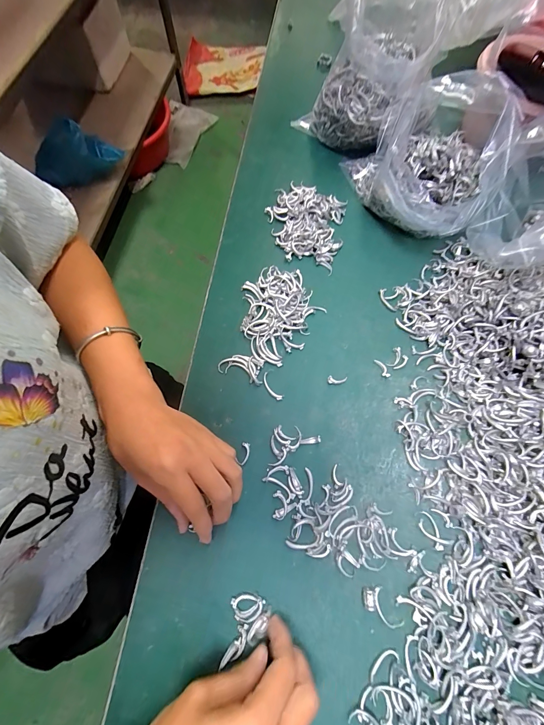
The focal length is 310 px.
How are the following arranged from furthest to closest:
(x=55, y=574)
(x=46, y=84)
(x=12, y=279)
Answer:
(x=46, y=84) > (x=55, y=574) > (x=12, y=279)

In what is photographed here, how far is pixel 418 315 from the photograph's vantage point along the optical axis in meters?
0.344

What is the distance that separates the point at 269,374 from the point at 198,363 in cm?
7.3

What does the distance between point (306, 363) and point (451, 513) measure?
186mm

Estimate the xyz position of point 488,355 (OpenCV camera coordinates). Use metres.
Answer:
(0.223, -0.007, 0.325)

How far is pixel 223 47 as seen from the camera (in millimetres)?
1543

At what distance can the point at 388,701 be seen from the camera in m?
0.230

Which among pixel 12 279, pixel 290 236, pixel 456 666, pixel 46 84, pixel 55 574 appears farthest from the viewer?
pixel 46 84

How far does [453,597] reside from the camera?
25.4cm

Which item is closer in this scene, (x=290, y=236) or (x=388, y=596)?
(x=388, y=596)

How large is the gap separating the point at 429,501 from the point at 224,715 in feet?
0.690

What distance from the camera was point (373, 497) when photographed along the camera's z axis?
283 mm

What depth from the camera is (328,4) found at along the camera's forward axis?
525 millimetres

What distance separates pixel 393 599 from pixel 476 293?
0.300 meters

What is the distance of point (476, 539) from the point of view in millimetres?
270

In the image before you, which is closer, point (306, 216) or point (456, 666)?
point (456, 666)

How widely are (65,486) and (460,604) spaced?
31.5 centimetres

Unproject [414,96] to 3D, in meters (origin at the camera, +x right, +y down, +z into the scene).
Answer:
(0.145, -0.270, 0.320)

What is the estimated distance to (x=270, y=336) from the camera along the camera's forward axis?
1.065ft

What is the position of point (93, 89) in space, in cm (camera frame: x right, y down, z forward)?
(-69.2, -105.6, 121.9)

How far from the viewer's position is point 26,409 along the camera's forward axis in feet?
0.586

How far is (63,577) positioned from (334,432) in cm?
26.8

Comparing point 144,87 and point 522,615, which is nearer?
point 522,615
